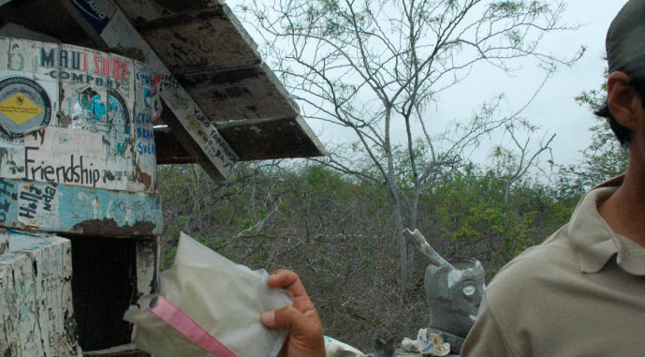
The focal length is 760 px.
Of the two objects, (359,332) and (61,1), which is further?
(359,332)

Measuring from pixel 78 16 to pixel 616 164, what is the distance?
854cm

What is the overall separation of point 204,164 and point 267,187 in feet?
15.2

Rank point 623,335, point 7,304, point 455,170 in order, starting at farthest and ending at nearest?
point 455,170, point 7,304, point 623,335

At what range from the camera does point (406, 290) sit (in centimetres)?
791

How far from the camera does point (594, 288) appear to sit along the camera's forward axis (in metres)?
1.48

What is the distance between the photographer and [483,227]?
385 inches

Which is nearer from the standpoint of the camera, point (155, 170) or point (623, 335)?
point (623, 335)

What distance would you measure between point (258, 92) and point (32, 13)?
1.14m

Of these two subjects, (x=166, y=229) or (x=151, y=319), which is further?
(x=166, y=229)

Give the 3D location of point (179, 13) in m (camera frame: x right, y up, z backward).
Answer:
(-0.58, 0.66, -3.03)

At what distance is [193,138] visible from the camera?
351cm

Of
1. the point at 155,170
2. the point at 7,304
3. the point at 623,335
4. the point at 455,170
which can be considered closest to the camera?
the point at 623,335

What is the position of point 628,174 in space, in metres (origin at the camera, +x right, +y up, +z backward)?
(0.64, 0.01, -1.63)

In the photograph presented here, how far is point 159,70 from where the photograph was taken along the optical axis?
329 centimetres

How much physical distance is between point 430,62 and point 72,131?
275 inches

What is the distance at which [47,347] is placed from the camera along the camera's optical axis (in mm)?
2193

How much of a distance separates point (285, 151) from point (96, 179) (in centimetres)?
134

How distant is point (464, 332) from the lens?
5408 mm

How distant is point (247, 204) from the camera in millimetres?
7756

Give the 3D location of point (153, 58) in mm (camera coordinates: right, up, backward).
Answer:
(-729, 517, -3253)

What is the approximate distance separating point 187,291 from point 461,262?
4294 mm

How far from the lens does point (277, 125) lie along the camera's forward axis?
3616 mm
